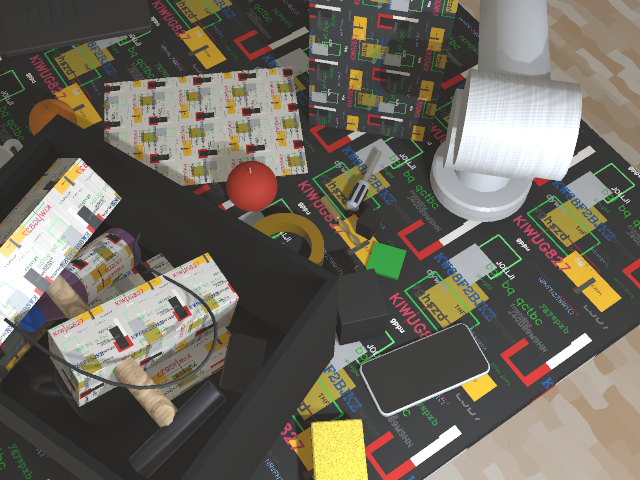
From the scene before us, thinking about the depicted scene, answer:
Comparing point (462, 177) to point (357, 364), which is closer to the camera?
point (357, 364)

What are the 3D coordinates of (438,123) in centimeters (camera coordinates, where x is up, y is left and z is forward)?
(17.9, -18.2, 125.4)

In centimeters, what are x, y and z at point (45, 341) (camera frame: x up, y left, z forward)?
(-13.2, 35.7, 106.1)

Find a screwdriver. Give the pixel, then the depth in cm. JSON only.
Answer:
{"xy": [361, 187], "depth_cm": 116.7}

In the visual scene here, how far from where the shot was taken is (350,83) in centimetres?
115.4

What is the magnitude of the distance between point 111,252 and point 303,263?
0.27 metres

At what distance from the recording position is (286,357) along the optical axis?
2.757 feet

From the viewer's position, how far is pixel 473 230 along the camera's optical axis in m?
1.16

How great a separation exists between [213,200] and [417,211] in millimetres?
295

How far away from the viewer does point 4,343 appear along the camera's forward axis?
976mm

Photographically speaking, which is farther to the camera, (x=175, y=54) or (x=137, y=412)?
(x=175, y=54)

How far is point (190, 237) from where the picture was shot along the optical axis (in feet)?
3.30

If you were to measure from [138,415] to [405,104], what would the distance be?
22.14 inches

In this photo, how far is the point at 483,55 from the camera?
0.96m

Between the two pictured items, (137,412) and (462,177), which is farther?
(462,177)

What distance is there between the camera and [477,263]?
3.712 feet

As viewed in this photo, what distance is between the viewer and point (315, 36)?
1.09 metres

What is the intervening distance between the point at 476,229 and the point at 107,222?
20.53 inches
